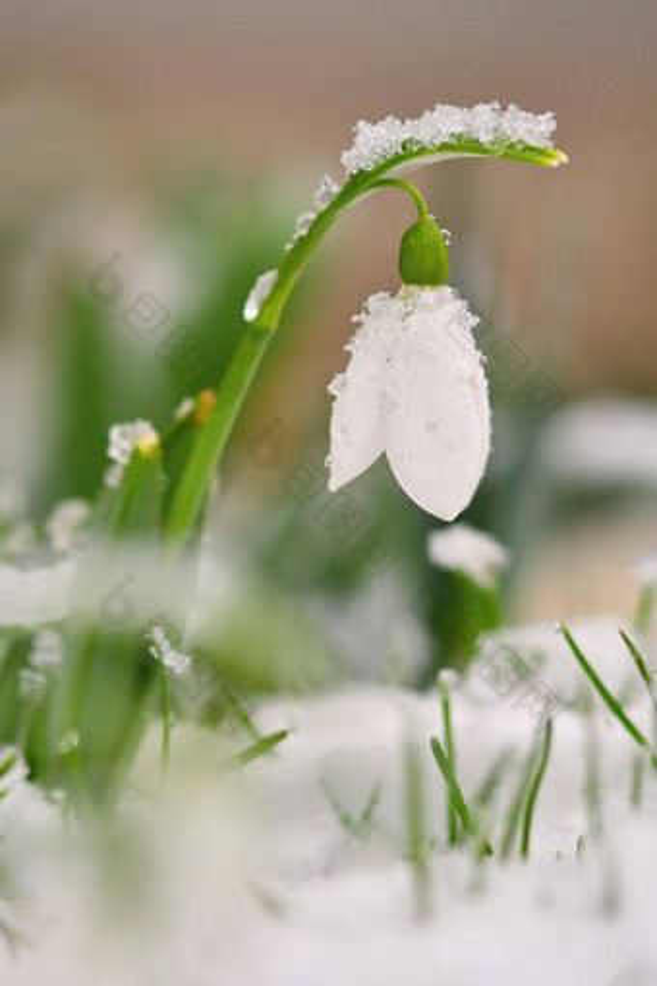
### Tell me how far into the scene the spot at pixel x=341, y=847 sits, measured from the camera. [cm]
19.6 centimeters

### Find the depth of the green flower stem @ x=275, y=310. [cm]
19.3 centimeters

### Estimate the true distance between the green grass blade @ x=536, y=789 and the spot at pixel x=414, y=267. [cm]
5.2 centimeters

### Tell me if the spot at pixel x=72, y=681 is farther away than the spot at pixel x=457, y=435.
Yes

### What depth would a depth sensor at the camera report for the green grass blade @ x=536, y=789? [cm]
18.0 centimeters

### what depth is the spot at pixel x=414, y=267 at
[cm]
18.0 centimeters

